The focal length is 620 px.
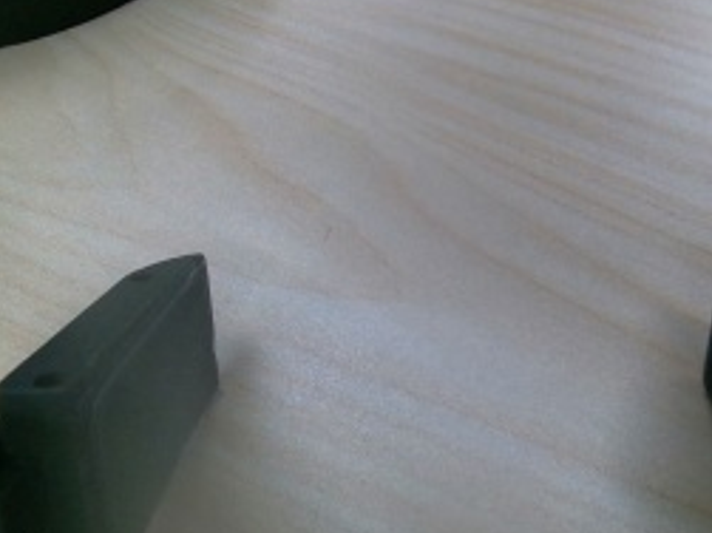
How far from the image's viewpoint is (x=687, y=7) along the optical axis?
15.6 centimetres

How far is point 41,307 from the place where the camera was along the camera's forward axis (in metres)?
0.141

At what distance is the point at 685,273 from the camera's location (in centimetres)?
12.5

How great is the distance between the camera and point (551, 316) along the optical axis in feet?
0.410

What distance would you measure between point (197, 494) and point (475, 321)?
63 mm

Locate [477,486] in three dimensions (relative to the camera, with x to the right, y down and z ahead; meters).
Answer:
(0.023, 0.041, 0.113)

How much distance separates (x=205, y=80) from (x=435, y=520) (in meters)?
0.121

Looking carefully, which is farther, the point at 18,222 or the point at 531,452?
the point at 18,222

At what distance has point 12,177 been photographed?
15.8 centimetres

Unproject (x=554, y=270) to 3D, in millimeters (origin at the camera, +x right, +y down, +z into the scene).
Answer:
(43, 1, 129)

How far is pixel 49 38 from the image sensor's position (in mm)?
177

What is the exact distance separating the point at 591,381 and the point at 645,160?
5.5 cm

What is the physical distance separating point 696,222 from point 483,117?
0.055 meters

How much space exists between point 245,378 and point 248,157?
5.5 centimetres

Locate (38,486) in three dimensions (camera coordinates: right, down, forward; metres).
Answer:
(-0.032, 0.023, 0.066)

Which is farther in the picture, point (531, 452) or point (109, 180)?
point (109, 180)

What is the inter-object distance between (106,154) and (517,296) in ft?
0.346

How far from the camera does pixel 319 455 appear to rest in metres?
0.119

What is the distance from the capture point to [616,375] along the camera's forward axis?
118mm

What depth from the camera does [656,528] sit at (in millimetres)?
106
